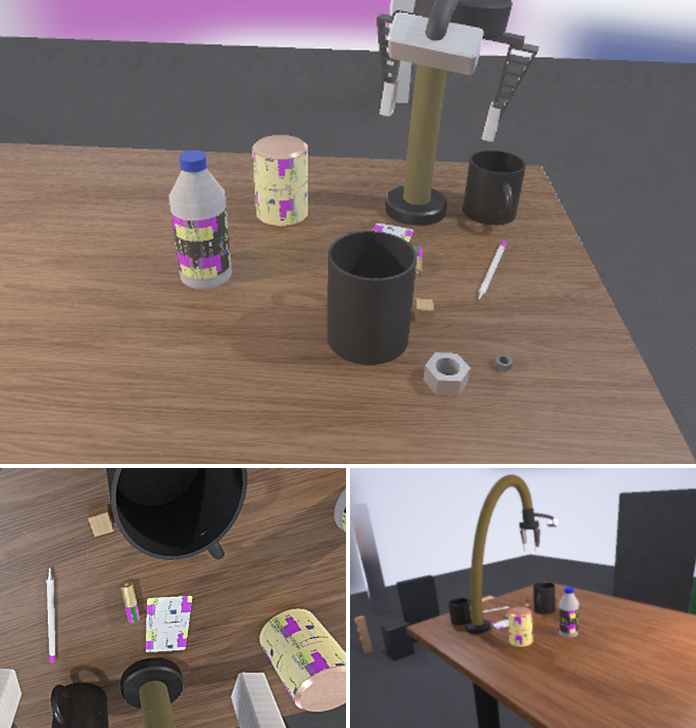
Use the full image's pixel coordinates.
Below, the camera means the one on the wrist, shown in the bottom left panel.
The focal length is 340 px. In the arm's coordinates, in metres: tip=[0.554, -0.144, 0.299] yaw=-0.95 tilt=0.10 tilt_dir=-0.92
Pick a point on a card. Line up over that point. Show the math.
Card: pixel (167, 622)
Going straight down, the gripper lands at: (104, 489)
Gap right in the picture ≈ 0.074 m
Gap up in the picture ≈ -0.161 m
Picture right, in the arm's axes = (cos(yaw), sin(yaw)) = (cos(-0.95), sin(-0.95)) = (0.582, -0.813)
Picture up, in the arm's axes = (-sin(yaw), cos(yaw)) = (0.813, 0.582)
Move = gap right * picture right + gap up * picture up = 0.074 * (0.582, -0.813) + (-0.161) * (0.813, 0.582) = (-0.088, -0.154) m
Target = tip + move = (0.554, -0.144) + (-0.088, -0.154) = (0.466, -0.298) m
Distance to move = sqrt((-0.088)^2 + (-0.154)^2) = 0.177 m
Already lined up (within 0.02 m)? 0.177 >= 0.02, so no
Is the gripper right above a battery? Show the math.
Battery: pixel (129, 601)
Going straight down, the gripper lands at: (104, 489)
Gap right in the picture ≈ 0.024 m
Gap up in the picture ≈ -0.117 m
Picture right, in the arm's axes = (cos(yaw), sin(yaw)) = (cos(-0.95), sin(-0.95)) = (0.582, -0.813)
Picture up, in the arm's axes = (-sin(yaw), cos(yaw)) = (0.813, 0.582)
Move = gap right * picture right + gap up * picture up = 0.024 * (0.582, -0.813) + (-0.117) * (0.813, 0.582) = (-0.081, -0.088) m
Target = tip + move = (0.554, -0.144) + (-0.081, -0.088) = (0.473, -0.232) m
Distance to move = sqrt((-0.081)^2 + (-0.088)^2) = 0.120 m
Lined up (within 0.02 m)? 0.120 >= 0.02, so no
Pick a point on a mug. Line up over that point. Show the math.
Mug: pixel (174, 479)
Going straight down, the gripper lands at: (104, 489)
Gap right in the picture ≈ 0.064 m
Gap up in the picture ≈ 0.008 m
Picture right, in the arm's axes = (cos(yaw), sin(yaw)) = (cos(-0.95), sin(-0.95)) = (0.582, -0.813)
Picture up, in the arm's axes = (-sin(yaw), cos(yaw)) = (0.813, 0.582)
Move = gap right * picture right + gap up * picture up = 0.064 * (0.582, -0.813) + 0.008 * (0.813, 0.582) = (0.044, -0.047) m
Target = tip + move = (0.554, -0.144) + (0.044, -0.047) = (0.598, -0.191) m
Distance to move = sqrt(0.044^2 + (-0.047)^2) = 0.064 m
Already lined up (within 0.02 m)? 0.064 >= 0.02, so no
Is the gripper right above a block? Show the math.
Block: pixel (100, 521)
Going straight down, the gripper lands at: (104, 489)
Gap right in the picture ≈ -0.005 m
Gap up in the picture ≈ -0.022 m
Picture right, in the arm's axes = (cos(yaw), sin(yaw)) = (cos(-0.95), sin(-0.95)) = (0.582, -0.813)
Picture up, in the arm's axes = (-sin(yaw), cos(yaw)) = (0.813, 0.582)
Move = gap right * picture right + gap up * picture up = -0.005 * (0.582, -0.813) + (-0.022) * (0.813, 0.582) = (-0.021, -0.009) m
Target = tip + move = (0.554, -0.144) + (-0.021, -0.009) = (0.533, -0.153) m
Distance to move = sqrt((-0.021)^2 + (-0.009)^2) = 0.023 m
Lined up (within 0.02 m)? 0.023 >= 0.02, so no
